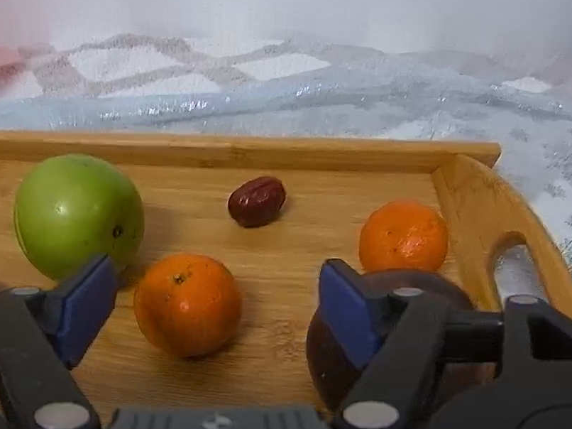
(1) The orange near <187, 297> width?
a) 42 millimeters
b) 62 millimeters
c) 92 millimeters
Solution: a
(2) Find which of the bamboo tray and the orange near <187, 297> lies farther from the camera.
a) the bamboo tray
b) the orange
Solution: a
